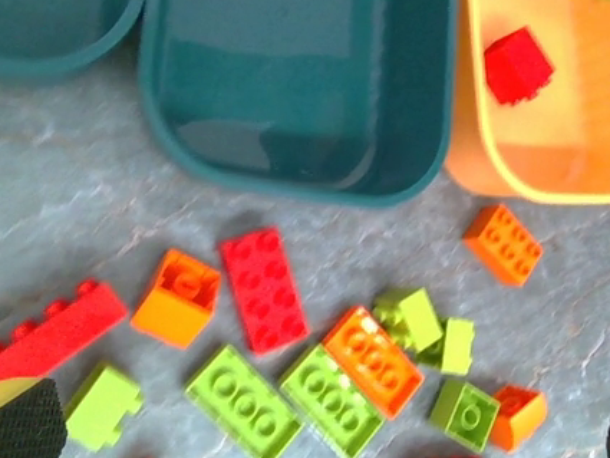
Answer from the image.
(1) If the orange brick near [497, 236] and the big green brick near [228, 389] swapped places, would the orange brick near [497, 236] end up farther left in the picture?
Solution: yes
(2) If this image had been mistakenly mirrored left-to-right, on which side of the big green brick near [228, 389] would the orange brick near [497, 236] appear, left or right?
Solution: left
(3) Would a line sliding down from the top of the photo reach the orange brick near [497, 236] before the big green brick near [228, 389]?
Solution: yes
